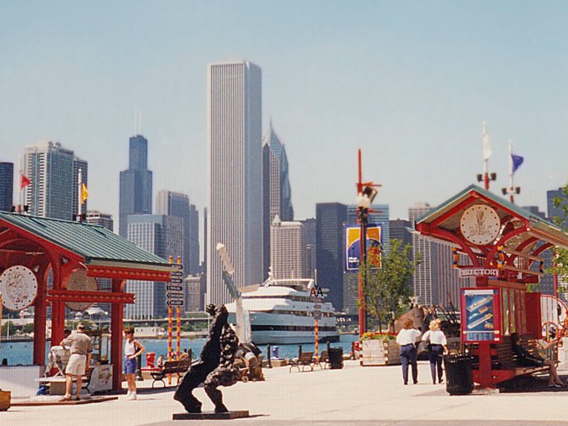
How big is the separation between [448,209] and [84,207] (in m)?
11.9

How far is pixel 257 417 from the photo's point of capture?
614 inches

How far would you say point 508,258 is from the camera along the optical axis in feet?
78.0

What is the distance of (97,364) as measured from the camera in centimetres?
2224

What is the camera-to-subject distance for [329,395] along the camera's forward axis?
20394mm

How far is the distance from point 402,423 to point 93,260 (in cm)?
1010

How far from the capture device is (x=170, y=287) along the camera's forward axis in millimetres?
30624

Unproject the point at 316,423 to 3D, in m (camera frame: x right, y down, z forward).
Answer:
(0.57, 3.65, 14.27)

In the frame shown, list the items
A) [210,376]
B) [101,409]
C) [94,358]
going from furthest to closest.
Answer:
[94,358], [101,409], [210,376]

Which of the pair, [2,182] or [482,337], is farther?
[2,182]

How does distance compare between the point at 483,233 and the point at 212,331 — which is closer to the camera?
the point at 212,331

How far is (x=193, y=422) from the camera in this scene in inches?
594

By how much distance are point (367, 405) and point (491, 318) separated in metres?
4.44

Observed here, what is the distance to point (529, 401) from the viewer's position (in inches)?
676

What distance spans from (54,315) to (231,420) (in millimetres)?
8188

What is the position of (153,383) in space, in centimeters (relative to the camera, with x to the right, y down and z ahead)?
(-413, 542, 2649)

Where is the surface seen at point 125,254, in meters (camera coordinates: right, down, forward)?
(-4.42, 1.17, 23.41)

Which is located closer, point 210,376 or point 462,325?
point 210,376

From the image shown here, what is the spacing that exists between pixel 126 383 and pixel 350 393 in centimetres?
983

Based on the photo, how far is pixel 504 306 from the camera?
70.2 ft

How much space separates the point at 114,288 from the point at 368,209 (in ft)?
54.2

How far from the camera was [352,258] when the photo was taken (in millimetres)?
41769

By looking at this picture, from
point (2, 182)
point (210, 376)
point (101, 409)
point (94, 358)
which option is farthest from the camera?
point (2, 182)
